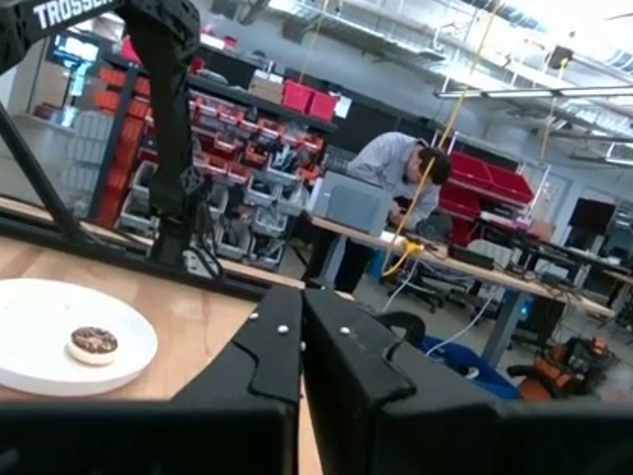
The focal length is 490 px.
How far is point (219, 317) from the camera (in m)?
0.660
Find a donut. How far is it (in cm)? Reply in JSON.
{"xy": [93, 346], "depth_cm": 46.5}
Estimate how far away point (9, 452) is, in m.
0.036
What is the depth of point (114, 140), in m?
2.434
